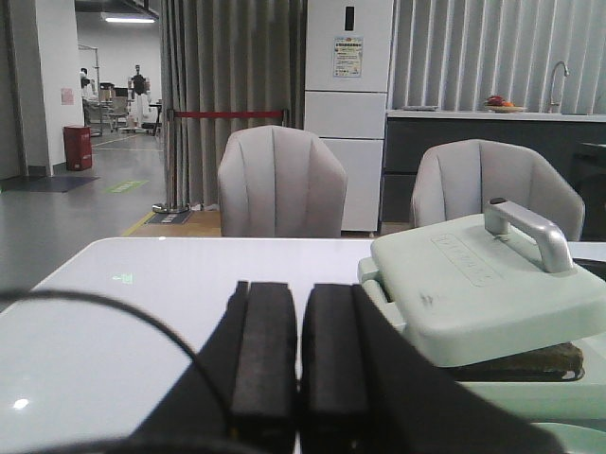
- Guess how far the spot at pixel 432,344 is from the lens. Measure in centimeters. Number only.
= 37.1
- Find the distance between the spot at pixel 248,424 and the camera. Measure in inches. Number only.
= 2.8
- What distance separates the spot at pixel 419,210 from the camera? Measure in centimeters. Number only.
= 130.9
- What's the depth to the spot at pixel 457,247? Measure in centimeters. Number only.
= 50.8
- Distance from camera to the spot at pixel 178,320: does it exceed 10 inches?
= yes
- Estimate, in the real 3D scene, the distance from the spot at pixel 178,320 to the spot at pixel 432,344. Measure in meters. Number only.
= 0.334
